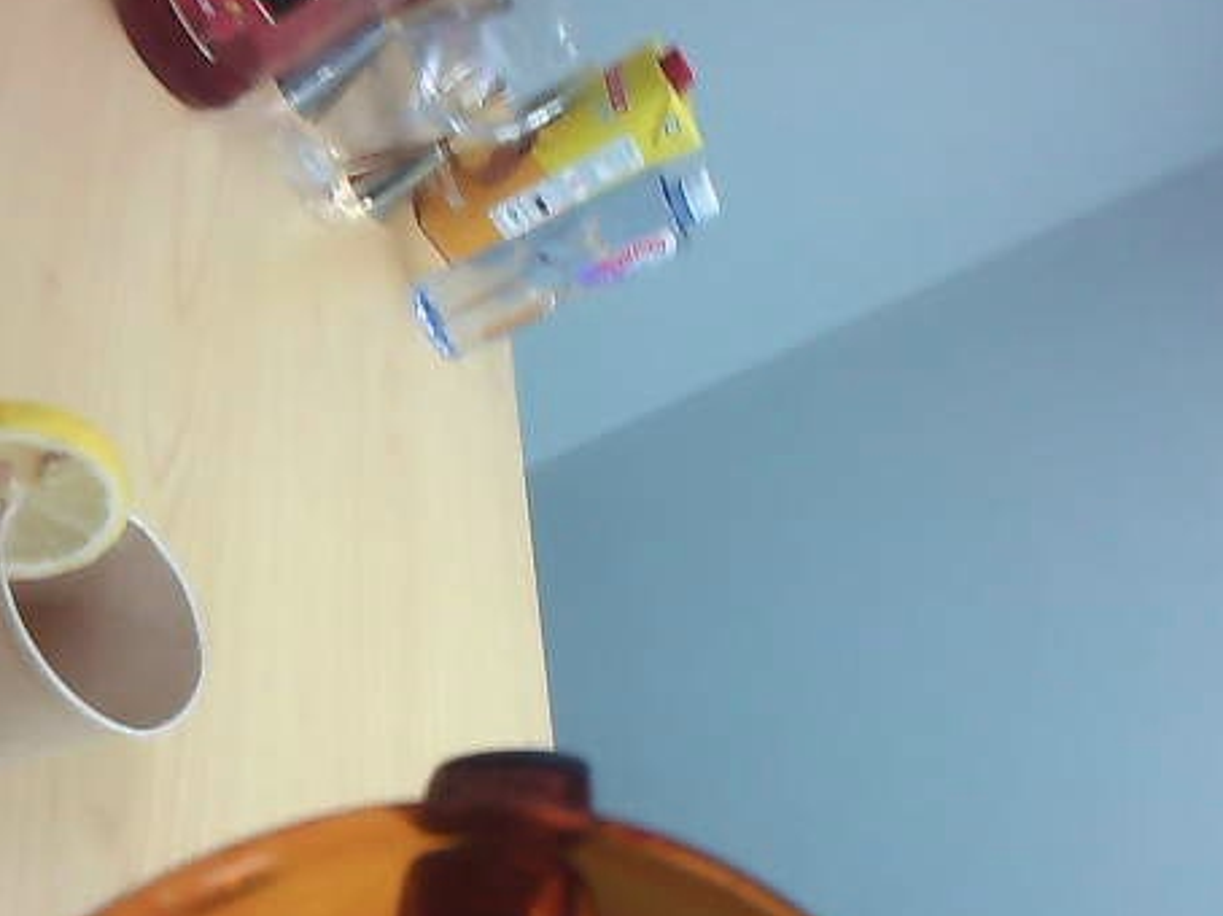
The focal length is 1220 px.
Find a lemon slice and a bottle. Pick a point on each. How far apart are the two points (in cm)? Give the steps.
Lemon slice: pixel (36, 459), depth ≈ 32.1 cm
Bottle: pixel (634, 224), depth ≈ 88.5 cm
Offset across the image ≈ 29.5 cm
Depth offset = 88.5 − 32.1 = 56.4 cm
Distance = √(offset across the image² + depth offset²) = √(29.5² + 56.4²) = 63.6 cm
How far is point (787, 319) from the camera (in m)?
2.606
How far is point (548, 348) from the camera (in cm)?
256.3
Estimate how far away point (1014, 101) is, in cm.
227.2
